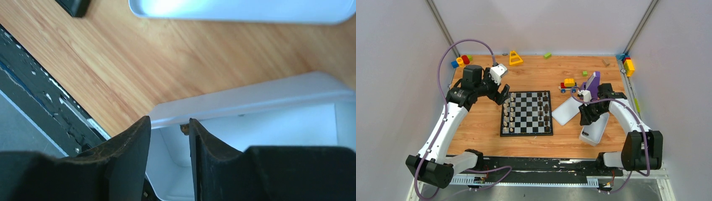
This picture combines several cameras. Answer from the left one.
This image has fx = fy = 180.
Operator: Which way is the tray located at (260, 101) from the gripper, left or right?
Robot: Right.
